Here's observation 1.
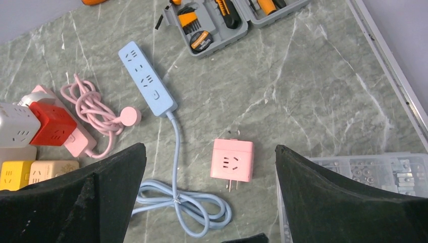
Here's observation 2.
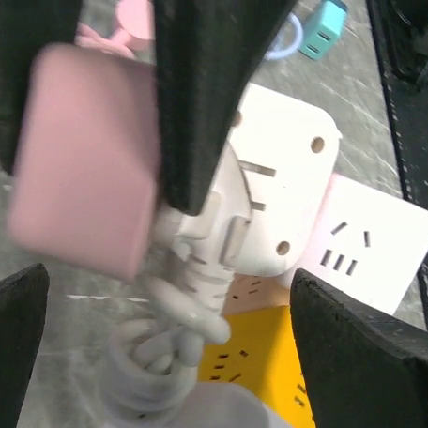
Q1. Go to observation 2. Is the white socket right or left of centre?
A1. Right

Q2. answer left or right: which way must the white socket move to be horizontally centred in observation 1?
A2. Right

